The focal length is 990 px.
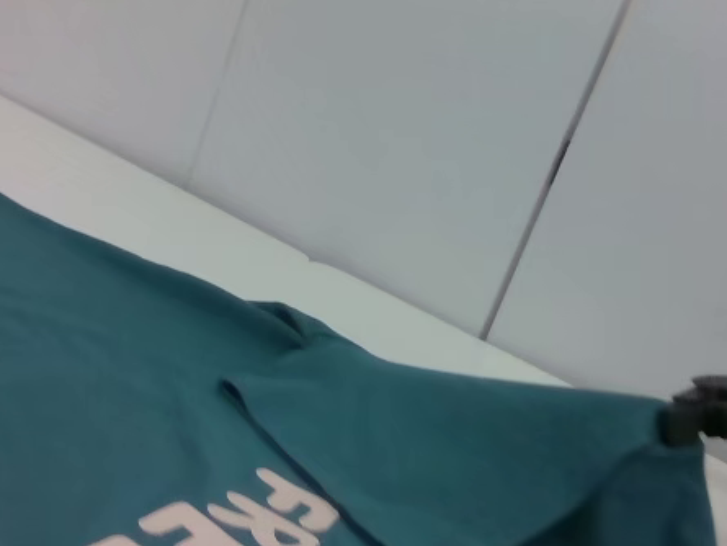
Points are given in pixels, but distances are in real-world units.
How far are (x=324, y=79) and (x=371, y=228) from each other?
0.163 meters

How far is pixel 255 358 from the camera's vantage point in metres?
0.641

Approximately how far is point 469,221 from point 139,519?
60.1 centimetres

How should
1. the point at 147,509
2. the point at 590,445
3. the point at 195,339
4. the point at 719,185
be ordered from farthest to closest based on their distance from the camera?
the point at 719,185 → the point at 195,339 → the point at 590,445 → the point at 147,509

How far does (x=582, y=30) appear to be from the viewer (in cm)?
90.8

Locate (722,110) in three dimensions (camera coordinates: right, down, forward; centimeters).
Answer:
(30.1, -13.7, 86.0)

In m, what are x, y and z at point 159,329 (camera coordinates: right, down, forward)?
(-0.130, 0.036, 0.630)

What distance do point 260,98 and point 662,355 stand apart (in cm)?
48.8

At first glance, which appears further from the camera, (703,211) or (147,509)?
(703,211)

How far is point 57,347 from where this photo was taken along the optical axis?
54.9 cm

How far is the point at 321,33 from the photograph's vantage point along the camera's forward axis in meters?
1.031

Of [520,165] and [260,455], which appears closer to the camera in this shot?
[260,455]

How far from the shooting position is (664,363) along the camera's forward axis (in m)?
0.894

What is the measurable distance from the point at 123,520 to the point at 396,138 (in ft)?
2.114

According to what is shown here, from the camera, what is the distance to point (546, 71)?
0.925m

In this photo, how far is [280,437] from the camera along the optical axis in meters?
0.540

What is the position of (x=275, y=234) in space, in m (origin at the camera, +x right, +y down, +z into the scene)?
(-0.095, -0.041, 1.066)

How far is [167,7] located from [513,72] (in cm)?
41.6

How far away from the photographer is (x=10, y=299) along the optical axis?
0.586 metres

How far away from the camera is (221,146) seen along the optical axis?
3.601 feet

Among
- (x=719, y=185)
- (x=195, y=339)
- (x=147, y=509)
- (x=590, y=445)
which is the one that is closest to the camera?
(x=147, y=509)

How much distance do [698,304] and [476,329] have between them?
0.660 ft
